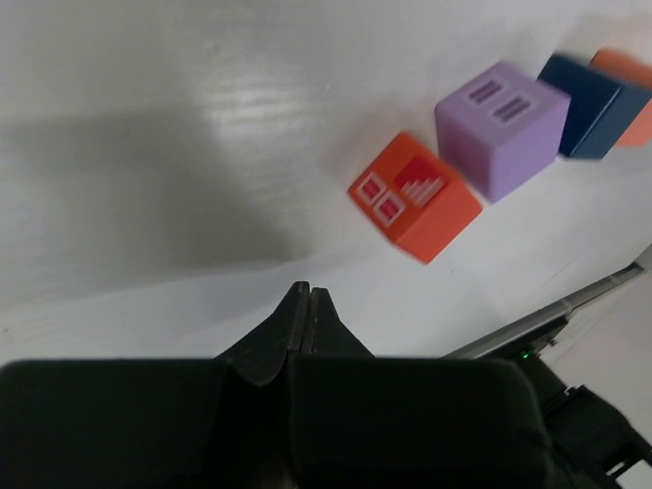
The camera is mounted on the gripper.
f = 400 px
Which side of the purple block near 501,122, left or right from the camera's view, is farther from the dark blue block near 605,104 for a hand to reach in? Left
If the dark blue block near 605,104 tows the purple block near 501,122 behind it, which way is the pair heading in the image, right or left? Right
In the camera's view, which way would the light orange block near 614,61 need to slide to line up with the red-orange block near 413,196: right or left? Left
